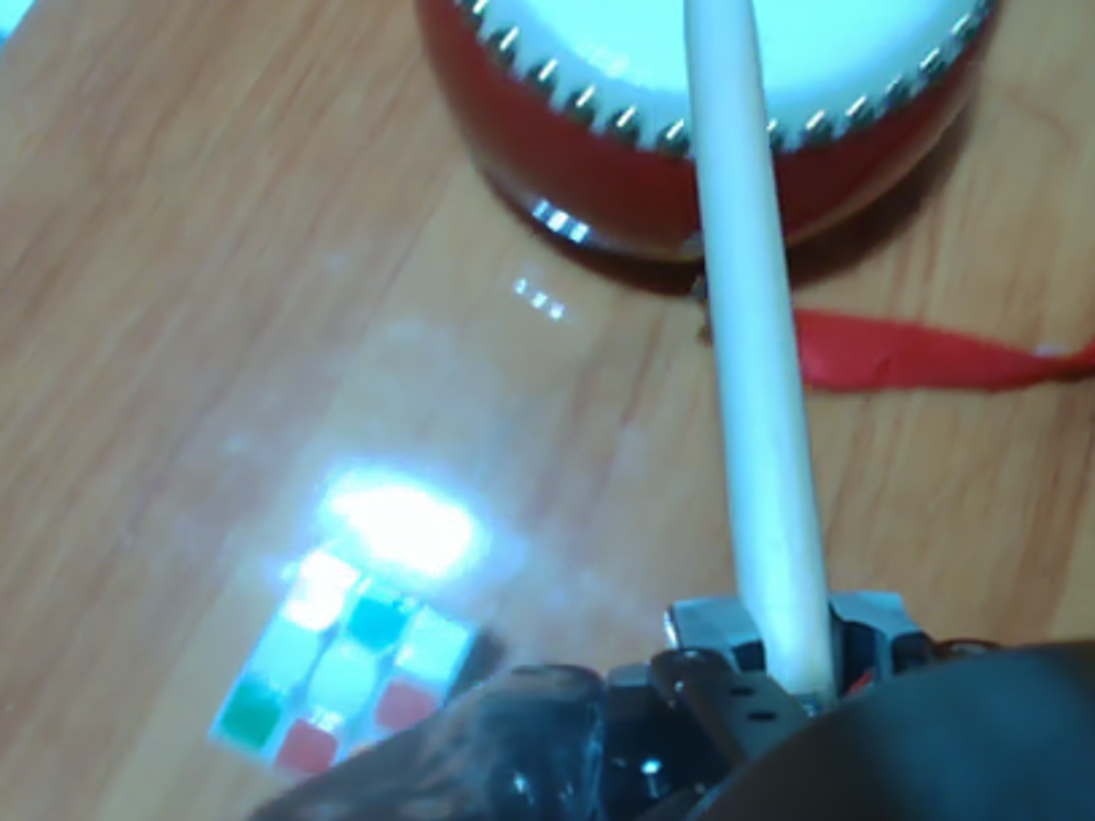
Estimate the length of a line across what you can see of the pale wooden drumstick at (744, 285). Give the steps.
True span ≈ 1.3 cm
Edges: (709, 290), (787, 280)
Span in pixels = sqrt((787 - 709)^2 + (290 - 280)^2) = 79 px
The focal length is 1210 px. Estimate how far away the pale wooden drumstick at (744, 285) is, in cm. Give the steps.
Depth = focal length * true span / span in pixels = 1210 * 1.3 / 79 = 19.9 cm
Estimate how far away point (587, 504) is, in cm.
40.7
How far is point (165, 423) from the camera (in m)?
0.411
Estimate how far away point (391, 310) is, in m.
0.420
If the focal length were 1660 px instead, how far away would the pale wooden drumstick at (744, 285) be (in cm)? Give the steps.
Depth = focal length * true span / span in pixels = 1660 * 1.3 / 79 = 27.3 cm
